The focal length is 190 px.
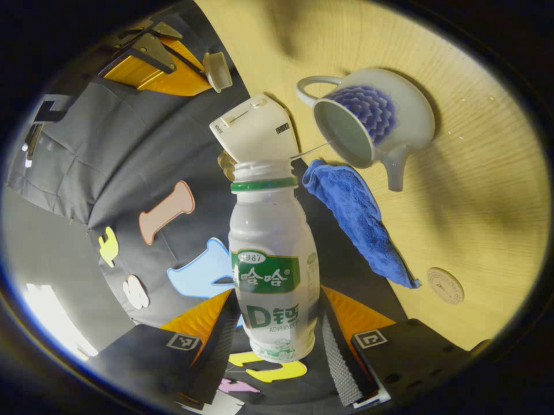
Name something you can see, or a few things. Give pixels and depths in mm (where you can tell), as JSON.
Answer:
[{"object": "wooden table", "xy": [480, 190]}, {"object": "open white-and-blue teapot", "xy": [382, 121], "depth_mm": 84}, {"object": "round coaster", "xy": [445, 285]}, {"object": "blue cloth", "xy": [359, 225], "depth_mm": 354}, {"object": "white water bottle", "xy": [272, 242]}]

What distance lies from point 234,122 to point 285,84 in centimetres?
14.5

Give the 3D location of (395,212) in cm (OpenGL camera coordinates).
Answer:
(19.0, -0.9, -25.4)

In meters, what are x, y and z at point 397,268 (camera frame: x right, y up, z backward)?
(0.239, -0.134, -0.288)

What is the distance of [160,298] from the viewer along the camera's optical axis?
60.2 centimetres

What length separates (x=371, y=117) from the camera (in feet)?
0.275

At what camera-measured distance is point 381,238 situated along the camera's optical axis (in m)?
0.314

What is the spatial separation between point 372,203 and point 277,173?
259 millimetres

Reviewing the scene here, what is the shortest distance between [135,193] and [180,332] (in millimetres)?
891

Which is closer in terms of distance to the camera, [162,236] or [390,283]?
[390,283]

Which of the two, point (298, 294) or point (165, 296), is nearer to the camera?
point (298, 294)

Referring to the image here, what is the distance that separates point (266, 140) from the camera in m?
0.391

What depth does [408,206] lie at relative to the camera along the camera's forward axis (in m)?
0.209

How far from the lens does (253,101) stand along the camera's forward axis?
1.129ft

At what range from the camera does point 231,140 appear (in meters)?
0.353

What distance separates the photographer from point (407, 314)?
17.09 inches

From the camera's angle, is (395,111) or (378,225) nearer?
(395,111)

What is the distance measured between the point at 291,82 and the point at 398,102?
0.757ft
